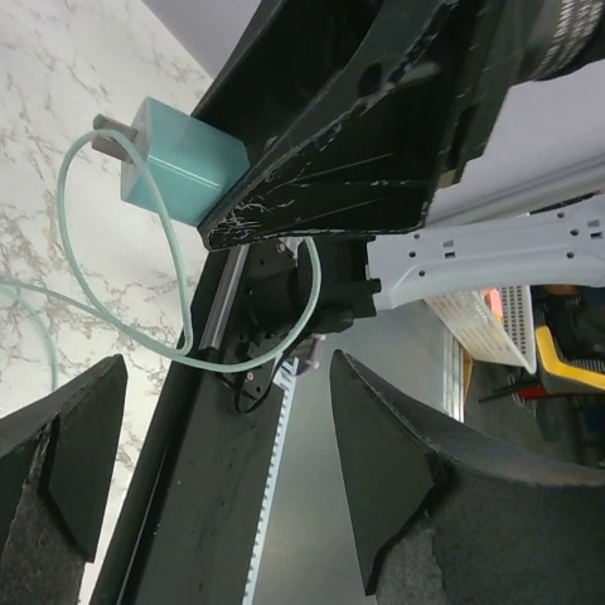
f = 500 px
Q: With image x growing to the right, if the target is the plug at <194, 160> and the gripper is at the metal prong at <102, 122>, is the error (target x minus gripper x) negative or positive?
A: positive
Q: Holding the metal prong at <102, 122> still, which way must the gripper be shifted, right or left as the camera sees it, to end up at the metal prong at <102, 122>?
A: left
